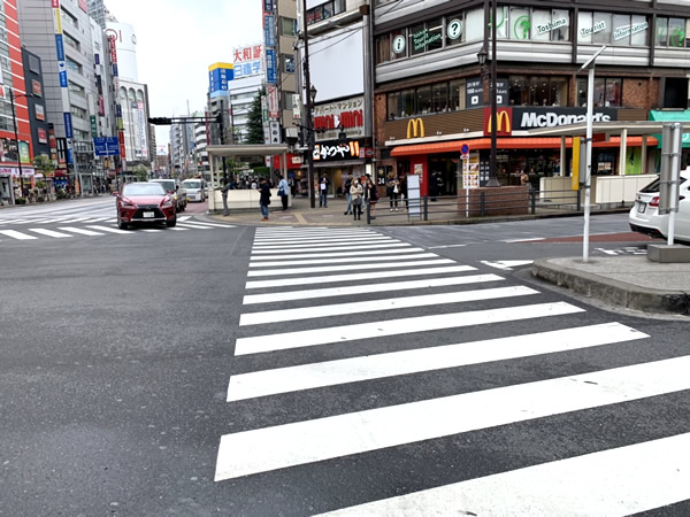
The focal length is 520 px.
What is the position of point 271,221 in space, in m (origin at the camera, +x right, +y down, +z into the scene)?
(-3.07, -1.57, 22.00)

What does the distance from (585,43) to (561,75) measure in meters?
2.45

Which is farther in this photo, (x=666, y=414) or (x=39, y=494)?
(x=666, y=414)

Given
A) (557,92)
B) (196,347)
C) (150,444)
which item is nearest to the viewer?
(150,444)

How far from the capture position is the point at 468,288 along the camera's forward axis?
7.77m

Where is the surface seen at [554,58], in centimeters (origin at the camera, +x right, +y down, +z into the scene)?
(1277, -1221, 3183)

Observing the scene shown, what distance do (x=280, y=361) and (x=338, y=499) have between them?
219 centimetres

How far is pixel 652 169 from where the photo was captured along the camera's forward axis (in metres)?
36.4

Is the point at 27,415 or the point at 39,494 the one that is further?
the point at 27,415

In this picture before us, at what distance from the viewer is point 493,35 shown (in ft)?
65.8

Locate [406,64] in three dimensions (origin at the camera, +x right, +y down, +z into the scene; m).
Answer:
(4.10, -12.91, 34.84)

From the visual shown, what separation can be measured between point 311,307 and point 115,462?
3.88 metres

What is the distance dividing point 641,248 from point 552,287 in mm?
4996

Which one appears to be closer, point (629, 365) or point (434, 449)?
point (434, 449)

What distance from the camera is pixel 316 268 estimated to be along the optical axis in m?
9.89

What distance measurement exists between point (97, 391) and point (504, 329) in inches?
159

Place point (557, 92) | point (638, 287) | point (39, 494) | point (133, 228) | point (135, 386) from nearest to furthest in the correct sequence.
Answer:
point (39, 494)
point (135, 386)
point (638, 287)
point (133, 228)
point (557, 92)

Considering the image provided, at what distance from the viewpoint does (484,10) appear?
30.0 meters

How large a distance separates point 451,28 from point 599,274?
94.1ft

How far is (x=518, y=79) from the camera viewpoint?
31.7 metres

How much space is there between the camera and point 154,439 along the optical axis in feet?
11.1

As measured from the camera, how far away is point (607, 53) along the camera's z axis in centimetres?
3306

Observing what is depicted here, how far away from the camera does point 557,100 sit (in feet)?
108
